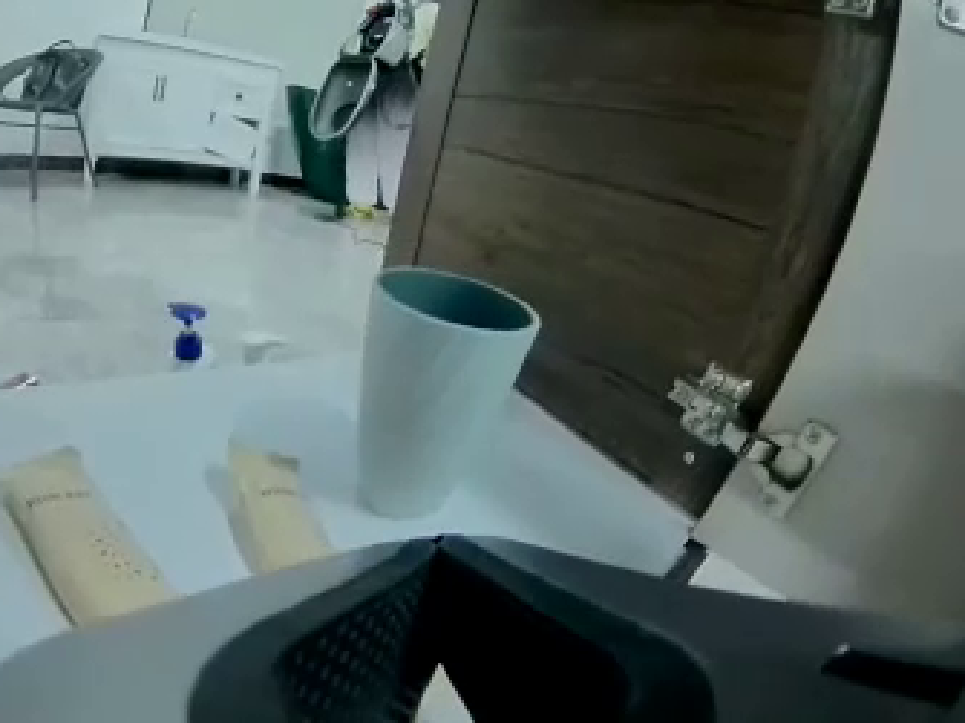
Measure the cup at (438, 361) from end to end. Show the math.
True size ~ 13.5 cm
Endpoints: (387, 515), (466, 278)
Size in the image = sqrt((466 - 387)**2 + (515 - 278)**2) = 250 px
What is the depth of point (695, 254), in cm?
26.1
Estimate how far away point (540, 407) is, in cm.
37.5
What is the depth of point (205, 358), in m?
0.463
